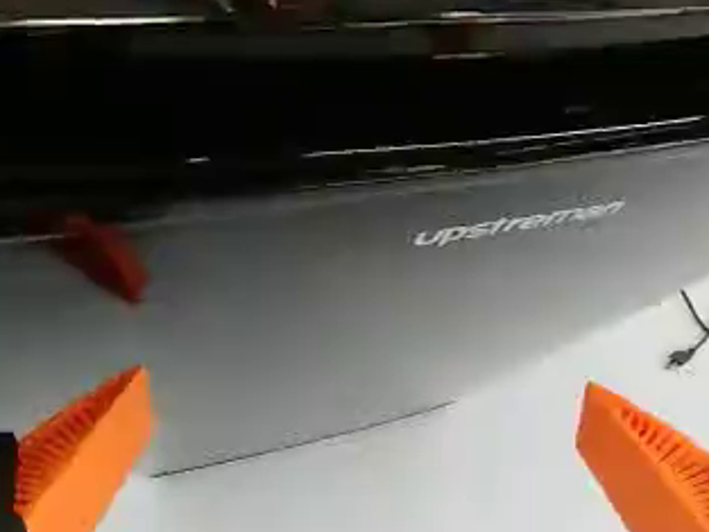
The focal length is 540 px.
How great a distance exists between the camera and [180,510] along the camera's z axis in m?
0.775

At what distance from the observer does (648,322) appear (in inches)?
40.71

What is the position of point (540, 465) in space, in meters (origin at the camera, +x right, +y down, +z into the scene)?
(0.317, 0.340, 0.908)

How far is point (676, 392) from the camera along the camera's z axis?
0.987m

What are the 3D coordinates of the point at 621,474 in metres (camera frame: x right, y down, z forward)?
(0.077, 0.060, 0.152)

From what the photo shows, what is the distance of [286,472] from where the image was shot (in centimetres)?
83.2

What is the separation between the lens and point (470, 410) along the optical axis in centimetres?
92.8

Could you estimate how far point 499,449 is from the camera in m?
0.910

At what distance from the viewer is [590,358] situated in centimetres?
99.2

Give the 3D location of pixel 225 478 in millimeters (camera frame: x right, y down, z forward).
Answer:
(-192, 319, 812)

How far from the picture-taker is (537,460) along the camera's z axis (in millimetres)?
911

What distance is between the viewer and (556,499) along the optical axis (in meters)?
0.890
